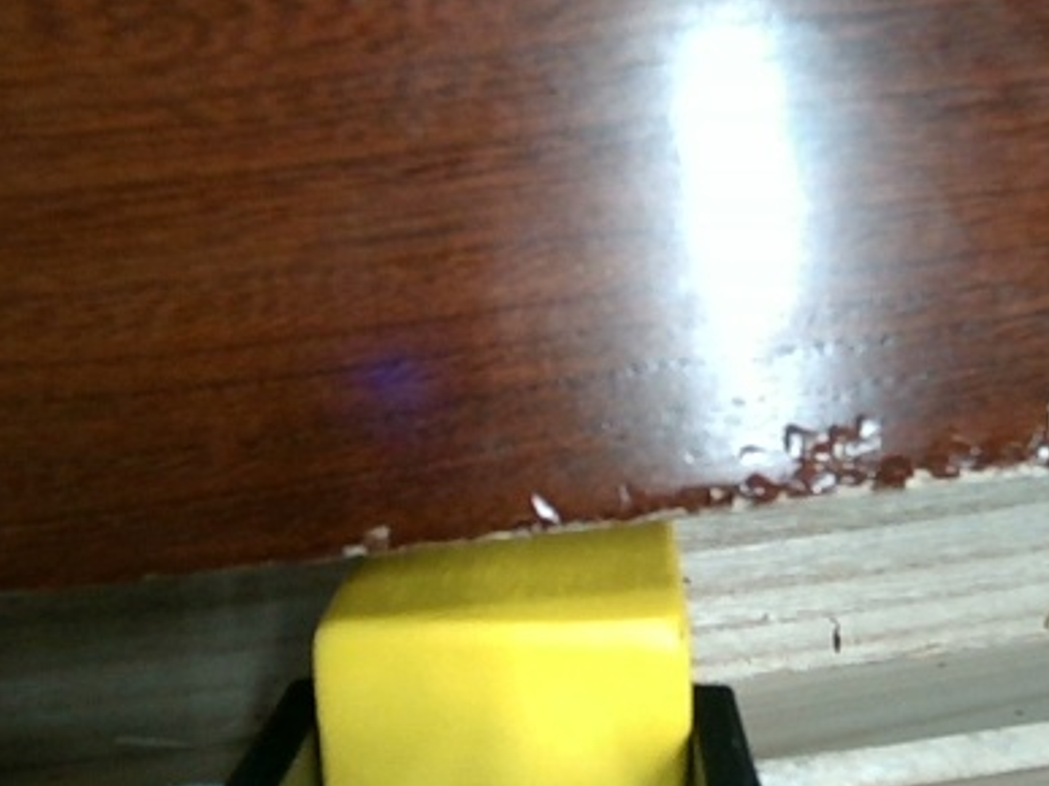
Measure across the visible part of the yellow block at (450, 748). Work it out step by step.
True size ≈ 4.9 cm
Edge pixels: (321, 758), (689, 731)
Apparent size = √((689 - 321)² + (758 - 731)²) = 369 px
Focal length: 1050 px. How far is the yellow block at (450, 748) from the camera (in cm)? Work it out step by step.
Depth = focal length × true size / apparent size = 1050 × 4.9 / 369 = 13.9 cm
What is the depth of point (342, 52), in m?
0.130
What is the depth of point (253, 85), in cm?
12.8
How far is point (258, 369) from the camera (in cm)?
12.9
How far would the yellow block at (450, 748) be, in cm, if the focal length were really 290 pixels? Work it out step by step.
Depth = focal length × true size / apparent size = 290 × 4.9 / 369 = 3.9 cm
